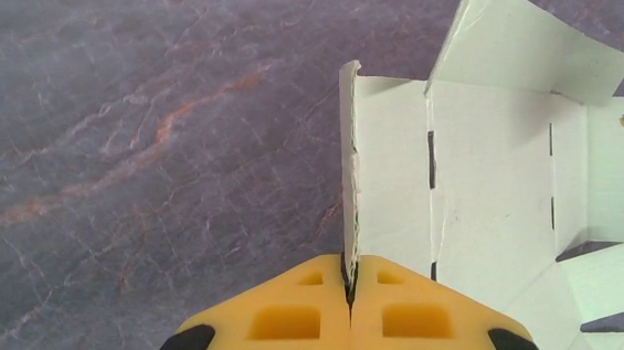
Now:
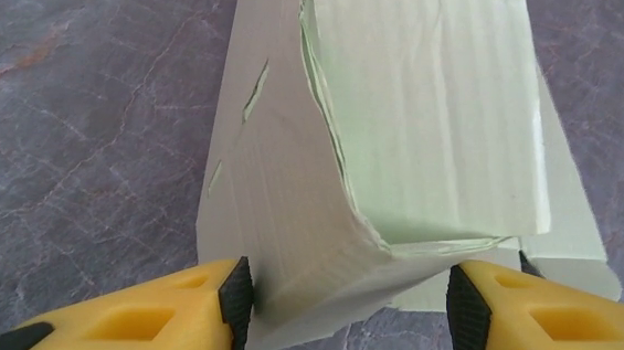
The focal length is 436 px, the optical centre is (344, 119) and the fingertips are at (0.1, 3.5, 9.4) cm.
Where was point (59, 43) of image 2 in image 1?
[260, 78]
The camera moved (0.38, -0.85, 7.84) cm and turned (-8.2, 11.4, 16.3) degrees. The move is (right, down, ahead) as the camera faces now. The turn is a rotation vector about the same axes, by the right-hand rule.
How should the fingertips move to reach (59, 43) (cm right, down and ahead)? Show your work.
Match in image 1: (260, 78)
Lens distortion: small
With the camera's turn undone = (260, 78) rotated by (8.2, -11.4, -16.3) degrees = (145, 50)
Disparity in x = 145 - 59 = 86 px
Pixels from centre = 145 - 344 = -199 px
Depth = (focal length * move right - pixels from centre * move ahead) / disparity = (436 * 0.38 - (-199) * 7.84) / 86 = (165.68 - (-1560.16)) / 86 = 1725.84 / 86 = 20.1 cm
Right of the camera: about -13.3 cm
Down from the camera: about -3.5 cm
From the fingertips = (right, down, depth) - fingertips = (-13.3, -3.5, 20.1) - (0.1, 3.5, 9.4) = (-13.4, -7.0, 10.7) cm
Between the fingers? no
